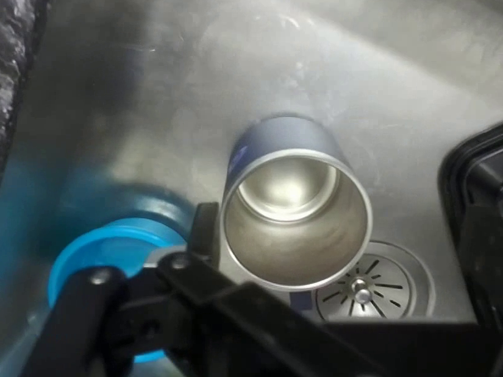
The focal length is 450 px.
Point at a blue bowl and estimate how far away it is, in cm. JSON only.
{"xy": [112, 248], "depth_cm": 34.8}
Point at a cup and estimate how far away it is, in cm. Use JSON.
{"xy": [298, 217], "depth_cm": 35.7}
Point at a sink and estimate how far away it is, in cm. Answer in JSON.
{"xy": [261, 59], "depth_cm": 32.1}
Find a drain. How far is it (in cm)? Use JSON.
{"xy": [377, 287], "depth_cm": 38.4}
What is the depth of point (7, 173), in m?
0.230
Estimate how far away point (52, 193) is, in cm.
34.1
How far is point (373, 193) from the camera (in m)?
0.352
